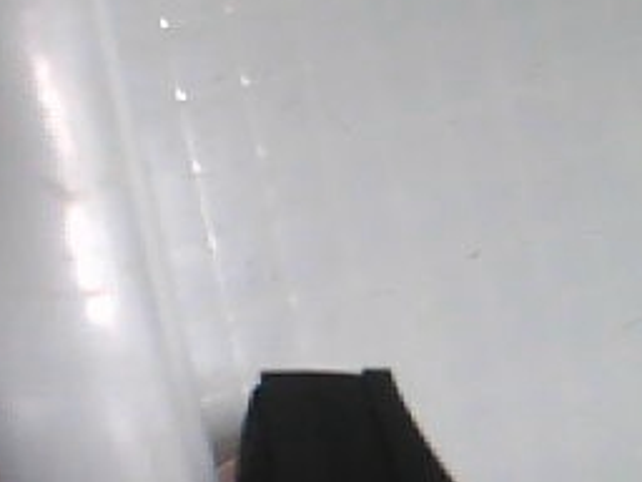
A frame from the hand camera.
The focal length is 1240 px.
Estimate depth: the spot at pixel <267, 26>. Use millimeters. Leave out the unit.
313
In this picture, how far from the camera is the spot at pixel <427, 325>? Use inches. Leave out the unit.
13.1
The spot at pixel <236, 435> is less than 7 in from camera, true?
no
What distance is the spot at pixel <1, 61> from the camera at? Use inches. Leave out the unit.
3.3
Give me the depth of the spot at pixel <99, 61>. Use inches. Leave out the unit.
3.5
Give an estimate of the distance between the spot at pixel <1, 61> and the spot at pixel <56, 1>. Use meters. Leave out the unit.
0.006
